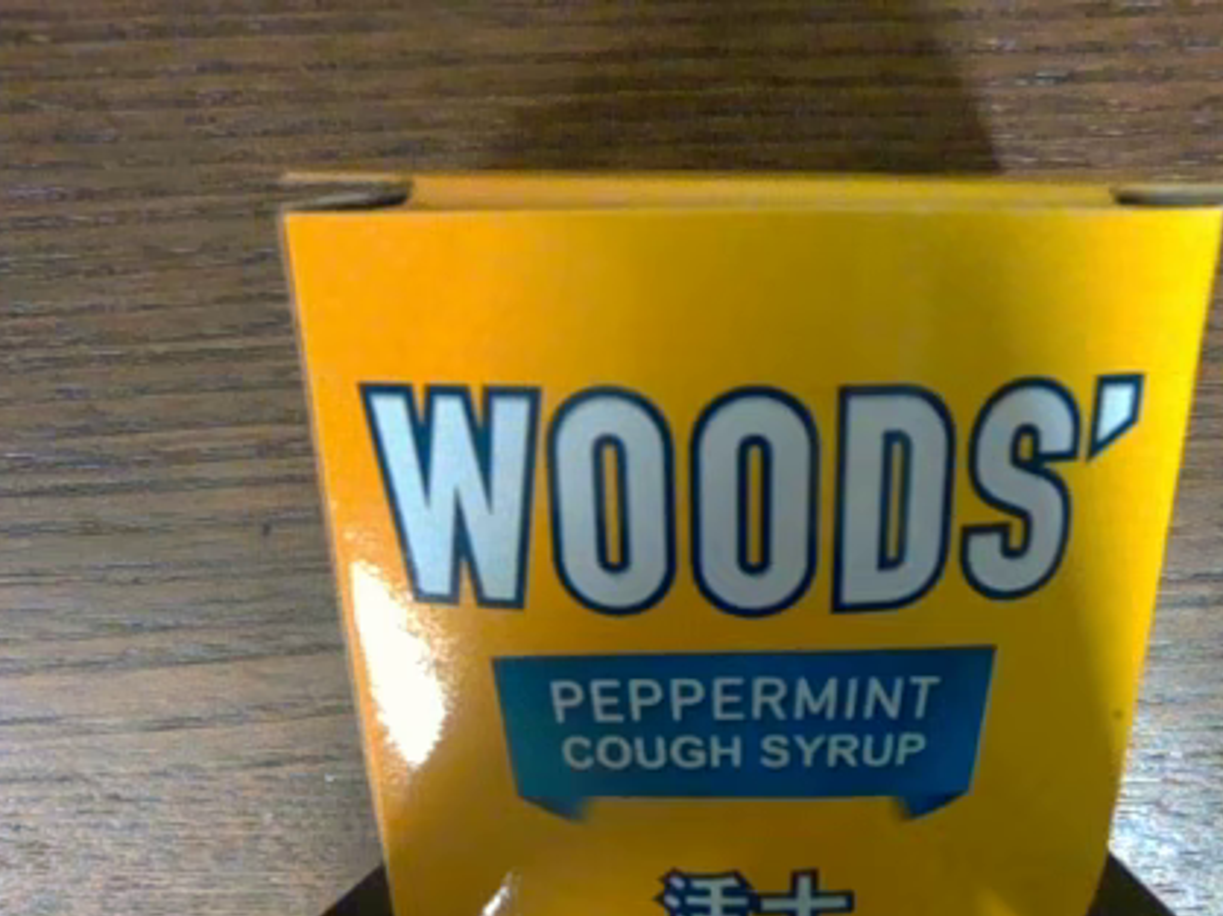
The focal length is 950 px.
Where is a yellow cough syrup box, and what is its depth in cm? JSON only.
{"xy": [753, 422], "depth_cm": 5.7}
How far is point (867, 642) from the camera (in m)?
0.062
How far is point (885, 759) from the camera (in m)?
0.065
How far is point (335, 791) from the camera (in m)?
0.115
